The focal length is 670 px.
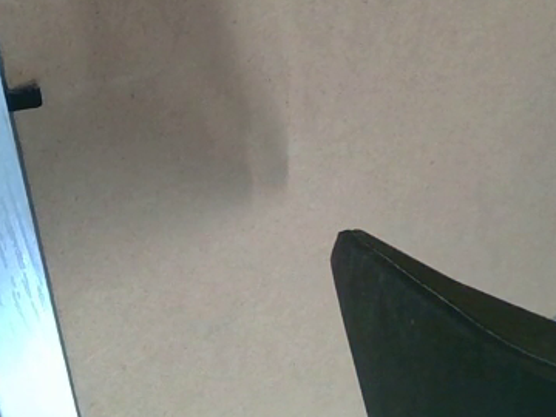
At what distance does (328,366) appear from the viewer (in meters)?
0.24

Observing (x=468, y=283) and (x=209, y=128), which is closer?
(x=209, y=128)

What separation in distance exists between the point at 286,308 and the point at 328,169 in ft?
0.16

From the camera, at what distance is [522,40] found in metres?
0.20

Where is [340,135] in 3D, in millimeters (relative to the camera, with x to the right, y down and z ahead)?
(15, -19, 177)

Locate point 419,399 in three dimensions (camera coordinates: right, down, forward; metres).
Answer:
(0.021, 0.029, 0.112)

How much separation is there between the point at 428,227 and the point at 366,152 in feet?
0.17

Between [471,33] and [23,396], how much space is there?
0.487ft

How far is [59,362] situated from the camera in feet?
0.52

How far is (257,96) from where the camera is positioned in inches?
6.03

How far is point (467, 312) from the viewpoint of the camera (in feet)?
0.33

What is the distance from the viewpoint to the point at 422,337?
0.358 feet

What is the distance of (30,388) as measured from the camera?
0.517 feet

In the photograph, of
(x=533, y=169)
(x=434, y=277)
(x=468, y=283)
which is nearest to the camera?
(x=434, y=277)

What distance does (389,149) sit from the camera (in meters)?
0.19

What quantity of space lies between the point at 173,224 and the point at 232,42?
0.05 metres

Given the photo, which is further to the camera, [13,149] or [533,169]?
[533,169]

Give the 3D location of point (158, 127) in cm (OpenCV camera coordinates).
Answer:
(-2.6, -1.8, 14.2)

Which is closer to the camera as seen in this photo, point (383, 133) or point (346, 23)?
point (346, 23)

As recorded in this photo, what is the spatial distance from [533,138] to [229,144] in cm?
12.1

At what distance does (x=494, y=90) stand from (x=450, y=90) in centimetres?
2.0

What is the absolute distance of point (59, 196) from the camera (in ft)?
0.45

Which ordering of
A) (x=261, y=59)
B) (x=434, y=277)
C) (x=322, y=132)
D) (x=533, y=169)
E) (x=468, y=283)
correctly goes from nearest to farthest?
1. (x=434, y=277)
2. (x=261, y=59)
3. (x=322, y=132)
4. (x=533, y=169)
5. (x=468, y=283)
